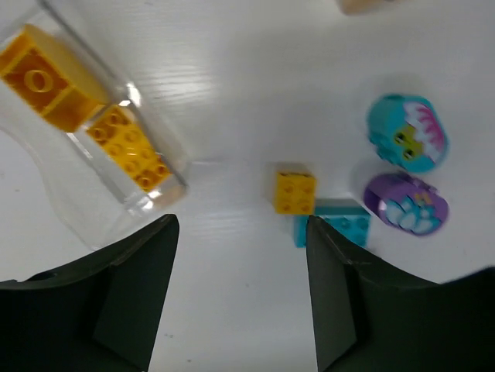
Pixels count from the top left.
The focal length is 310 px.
dist the teal oval lego at <406, 131> to the purple lego at <406, 203> (mm): 59
the teal oval lego at <406, 131> observed depth (mm): 223
the purple lego at <406, 203> tip-to-tip length (mm): 68
the purple lego at <406, 203> depth (mm): 243
the purple lego at <406, 203> est. width (mm): 43
